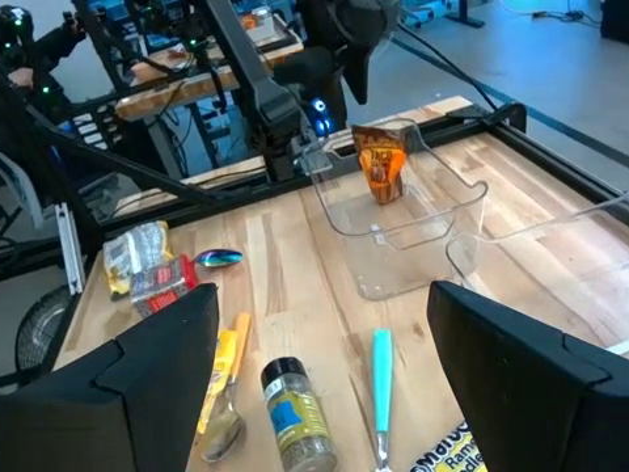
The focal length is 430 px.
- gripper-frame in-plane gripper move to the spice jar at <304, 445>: Left 0.001 m and down 0.220 m.
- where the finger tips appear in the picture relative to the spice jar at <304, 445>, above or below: Above.
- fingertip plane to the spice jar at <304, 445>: 0.162 m.
